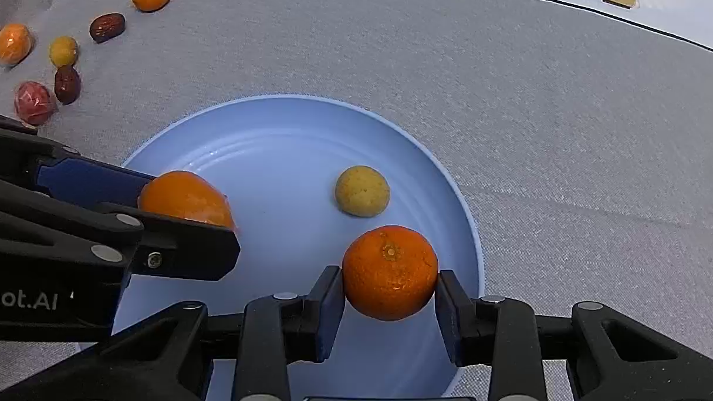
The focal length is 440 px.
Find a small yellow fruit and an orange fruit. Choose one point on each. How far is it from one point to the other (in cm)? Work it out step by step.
Small yellow fruit: pixel (363, 194), depth ≈ 21.5 cm
Orange fruit: pixel (389, 265), depth ≈ 13.4 cm
Difference across the image ≈ 2.3 cm
Depth difference = 21.5 - 13.4 = 8.1 cm
Total distance = √(difference across the image² + depth difference²) = √(2.3² + 8.1²) = 8.4 cm
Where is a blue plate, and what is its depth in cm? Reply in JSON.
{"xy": [275, 154], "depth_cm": 23.9}
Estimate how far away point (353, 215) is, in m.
0.224
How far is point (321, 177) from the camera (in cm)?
23.5
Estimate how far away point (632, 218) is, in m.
0.232
